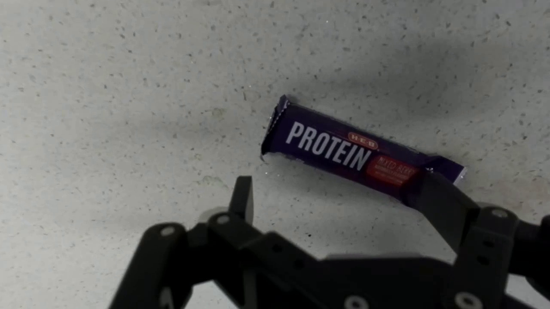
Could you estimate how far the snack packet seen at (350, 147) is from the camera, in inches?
8.3
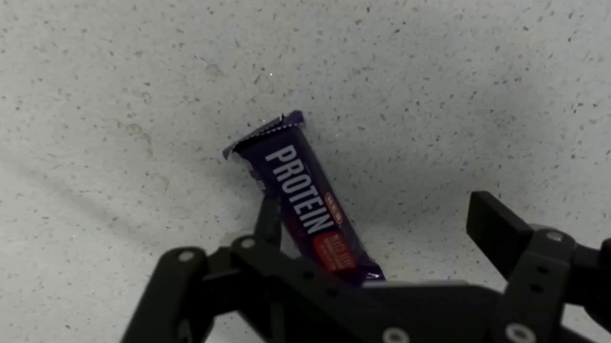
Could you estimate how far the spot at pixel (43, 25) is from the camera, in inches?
7.2
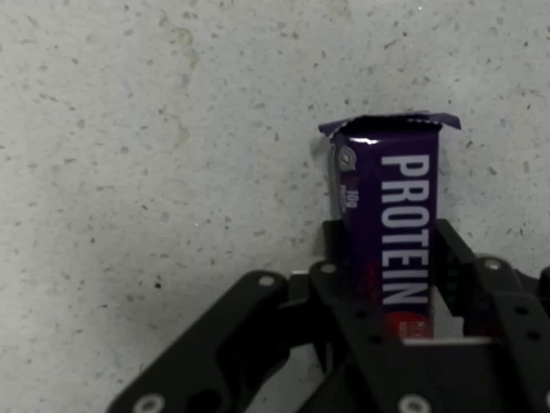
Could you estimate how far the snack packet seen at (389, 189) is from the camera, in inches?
5.6
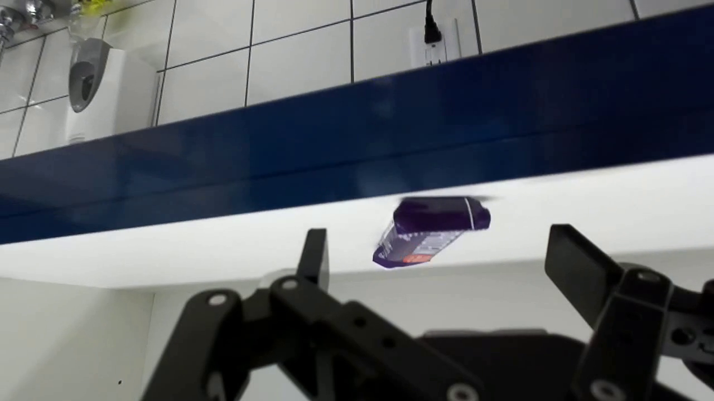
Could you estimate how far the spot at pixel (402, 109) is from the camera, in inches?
8.9
